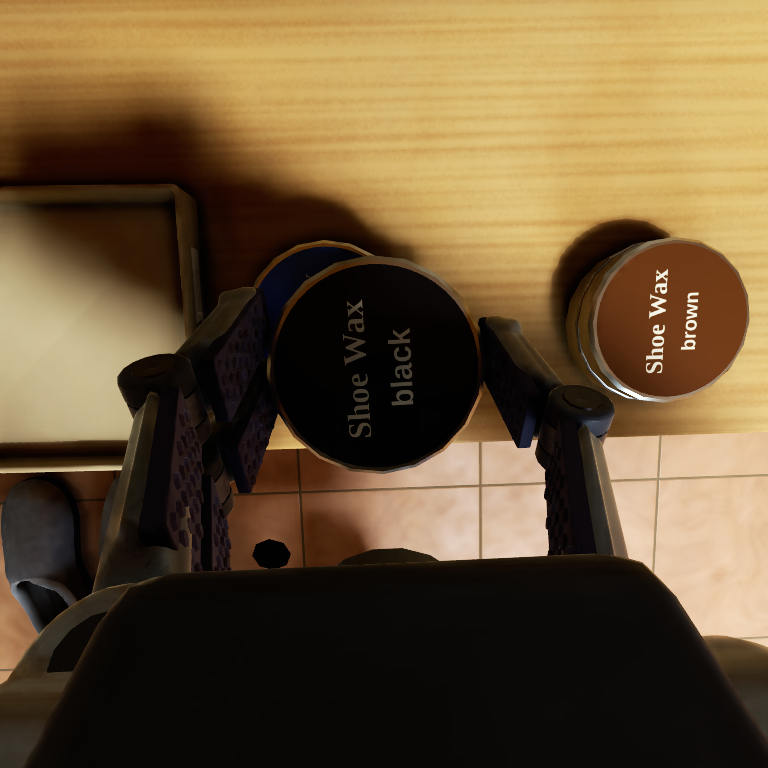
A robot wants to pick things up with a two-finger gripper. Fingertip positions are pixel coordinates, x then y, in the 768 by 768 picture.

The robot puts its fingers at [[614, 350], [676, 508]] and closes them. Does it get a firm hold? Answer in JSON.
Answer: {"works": false, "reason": "finger_hits_object"}

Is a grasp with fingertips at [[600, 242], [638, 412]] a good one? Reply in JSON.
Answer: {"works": true}

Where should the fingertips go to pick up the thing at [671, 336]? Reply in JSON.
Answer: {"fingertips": [[641, 415], [643, 225]]}

